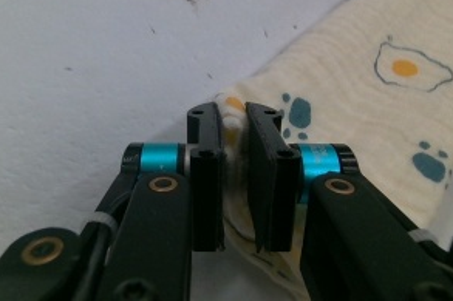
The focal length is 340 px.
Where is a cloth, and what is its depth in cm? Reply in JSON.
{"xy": [382, 84], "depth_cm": 12.8}
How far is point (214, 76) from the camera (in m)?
0.138
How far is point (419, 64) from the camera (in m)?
0.139
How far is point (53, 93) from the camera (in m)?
0.121
